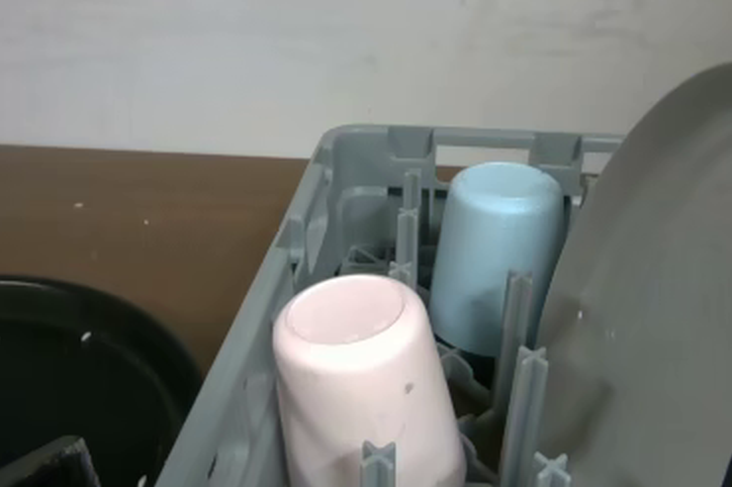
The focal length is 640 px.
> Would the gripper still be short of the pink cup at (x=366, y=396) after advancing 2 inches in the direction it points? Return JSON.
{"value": true}
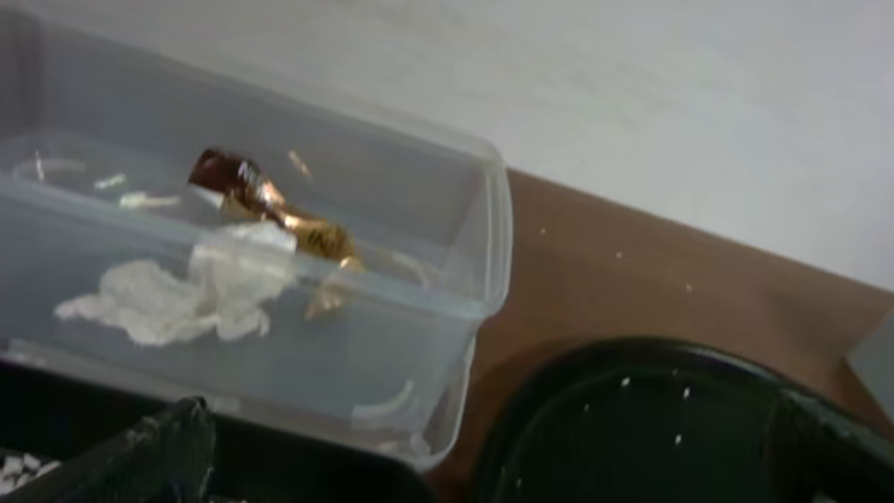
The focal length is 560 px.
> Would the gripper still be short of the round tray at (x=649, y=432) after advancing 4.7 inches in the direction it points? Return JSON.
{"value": true}
